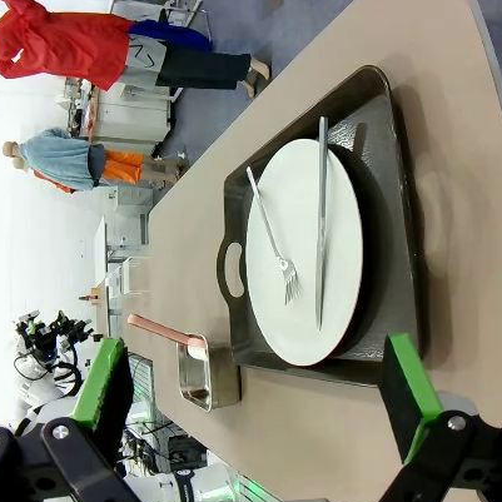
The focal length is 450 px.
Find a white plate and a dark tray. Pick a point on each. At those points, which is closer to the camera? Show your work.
White plate: at (291, 178), depth ≈ 54.3 cm
Dark tray: at (366, 134), depth ≈ 44.0 cm
Comparison: 44.0 < 54.3
Closer to the camera: dark tray
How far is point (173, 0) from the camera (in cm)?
373.5
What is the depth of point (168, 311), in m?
1.122
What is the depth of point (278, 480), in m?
0.574
